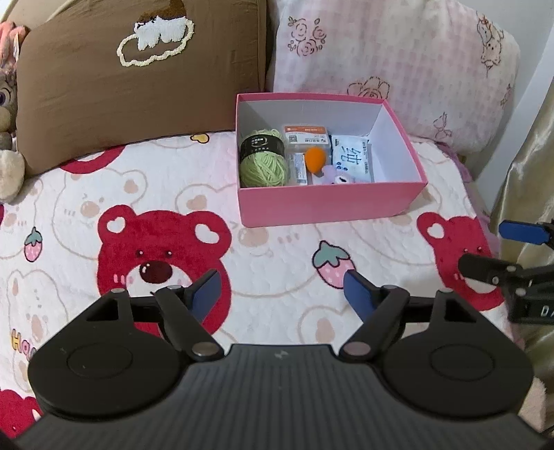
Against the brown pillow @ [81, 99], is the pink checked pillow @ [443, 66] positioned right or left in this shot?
Right.
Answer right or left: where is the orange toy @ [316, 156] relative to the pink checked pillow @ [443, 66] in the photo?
Left.
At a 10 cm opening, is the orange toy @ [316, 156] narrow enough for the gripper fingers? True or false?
True.
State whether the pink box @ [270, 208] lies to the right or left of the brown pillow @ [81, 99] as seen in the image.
Right.
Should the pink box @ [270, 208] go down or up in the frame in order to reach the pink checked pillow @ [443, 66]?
Up.
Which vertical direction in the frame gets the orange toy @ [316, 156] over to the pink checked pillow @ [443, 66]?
Up.
